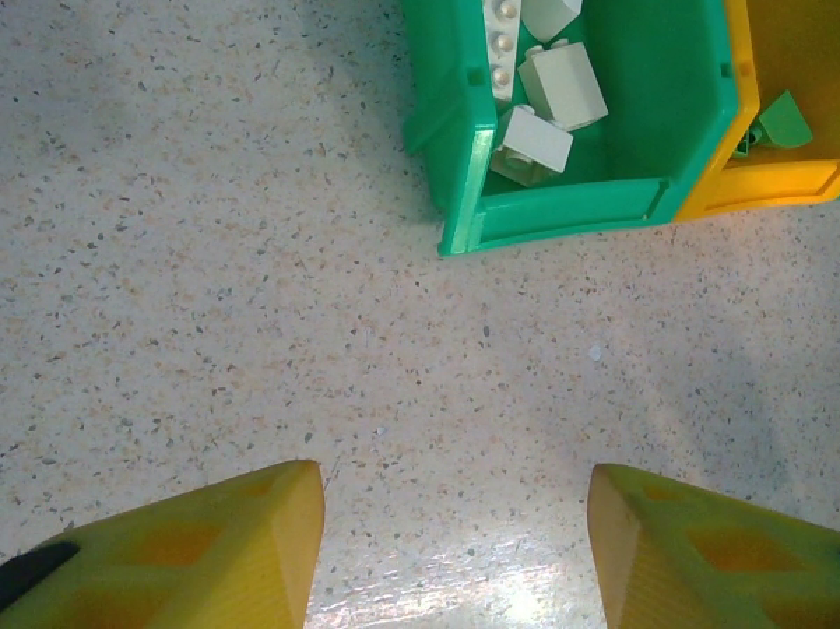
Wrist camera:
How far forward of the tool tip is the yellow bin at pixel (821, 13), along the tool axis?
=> 255 mm
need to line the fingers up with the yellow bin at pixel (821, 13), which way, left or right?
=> right
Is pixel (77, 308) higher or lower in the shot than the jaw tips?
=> higher
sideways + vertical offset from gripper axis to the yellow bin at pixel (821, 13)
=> 190 mm right, 75 mm up
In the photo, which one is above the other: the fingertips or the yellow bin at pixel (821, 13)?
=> the yellow bin at pixel (821, 13)
